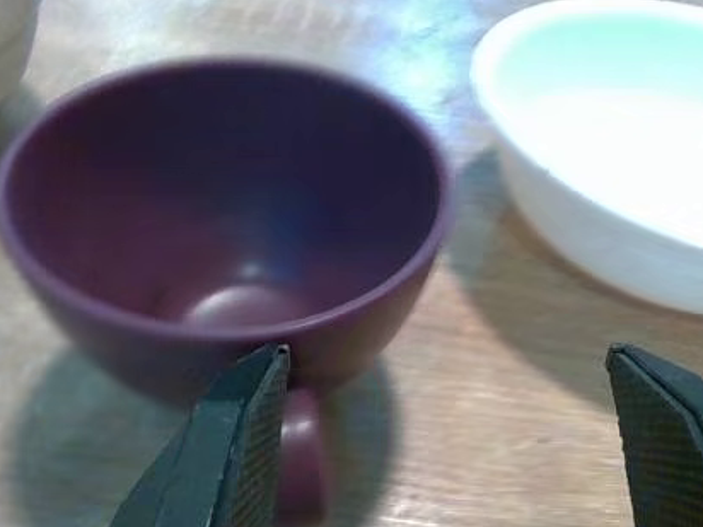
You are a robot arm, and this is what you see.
> Of the point at (270,471) and the point at (98,11), which is a longer way from the camera?
The point at (98,11).
> How far does the camera sit from the point at (36,359)?
About 0.177 m.
> Find the distance between the point at (674,133) and the camera.
About 0.253 m.
> The point at (347,323) is it farther from camera than the point at (555,92)? Return a boolean.
False
> Estimate the camera's range to the point at (77,461).
About 0.158 m.
